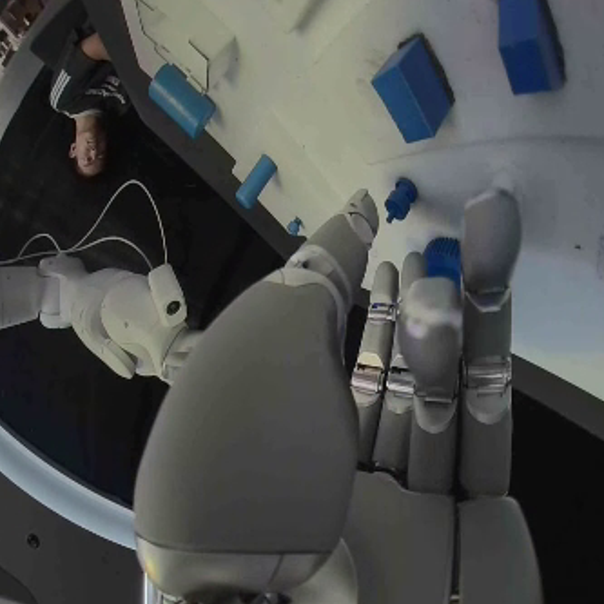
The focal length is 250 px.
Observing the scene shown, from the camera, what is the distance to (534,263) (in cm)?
10.3

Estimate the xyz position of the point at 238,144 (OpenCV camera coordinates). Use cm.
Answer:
(-6.8, -13.3, 24.0)

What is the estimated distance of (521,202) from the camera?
89 mm

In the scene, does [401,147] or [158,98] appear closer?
[401,147]

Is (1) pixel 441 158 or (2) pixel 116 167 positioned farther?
(2) pixel 116 167

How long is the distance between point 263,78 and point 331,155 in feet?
0.20

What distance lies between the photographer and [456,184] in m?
0.11

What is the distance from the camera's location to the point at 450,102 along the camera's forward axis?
0.08 meters

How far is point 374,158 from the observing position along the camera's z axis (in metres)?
0.14

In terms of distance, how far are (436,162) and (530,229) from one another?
0.06 m

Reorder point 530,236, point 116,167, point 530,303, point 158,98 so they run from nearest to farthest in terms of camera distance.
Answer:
1. point 530,236
2. point 530,303
3. point 158,98
4. point 116,167

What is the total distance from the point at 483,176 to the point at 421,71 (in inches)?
2.24

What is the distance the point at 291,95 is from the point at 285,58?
0.02 m

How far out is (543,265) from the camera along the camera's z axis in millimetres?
98

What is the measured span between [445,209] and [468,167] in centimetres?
3.2

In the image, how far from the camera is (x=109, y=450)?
31.09 inches

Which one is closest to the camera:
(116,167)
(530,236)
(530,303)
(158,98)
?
(530,236)

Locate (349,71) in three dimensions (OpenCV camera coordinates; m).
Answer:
(0.020, -0.088, 0.097)

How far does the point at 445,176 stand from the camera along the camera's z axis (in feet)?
0.37

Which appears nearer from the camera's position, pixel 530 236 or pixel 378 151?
pixel 530 236

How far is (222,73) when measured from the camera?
0.14 meters

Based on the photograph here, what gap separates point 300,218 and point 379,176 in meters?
0.13

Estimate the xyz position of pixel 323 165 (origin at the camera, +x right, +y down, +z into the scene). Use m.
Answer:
(0.015, -0.083, 0.179)
